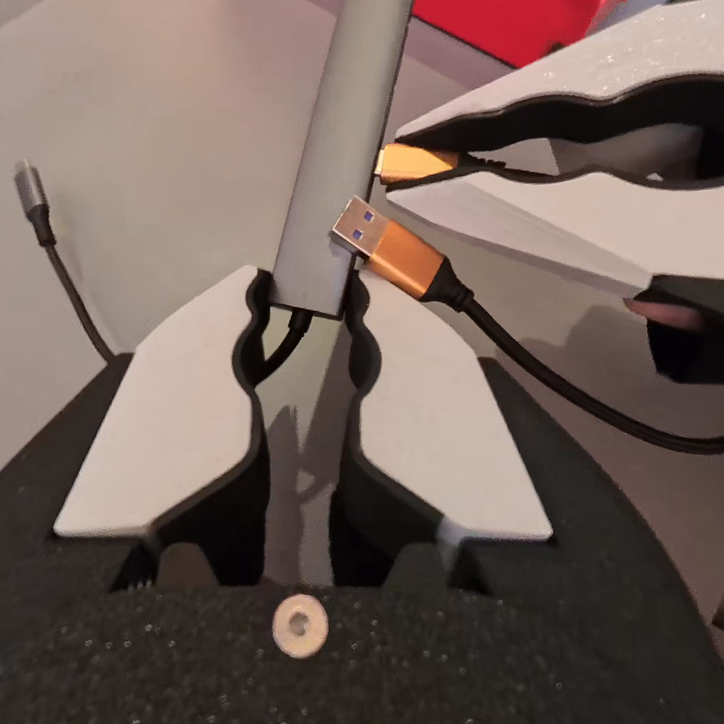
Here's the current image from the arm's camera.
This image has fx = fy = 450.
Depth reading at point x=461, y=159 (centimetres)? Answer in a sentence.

It's about 12.4 cm away.

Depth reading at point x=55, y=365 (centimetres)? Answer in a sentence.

It's about 18.4 cm away.

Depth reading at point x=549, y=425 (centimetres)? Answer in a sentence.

It's about 8.4 cm away.

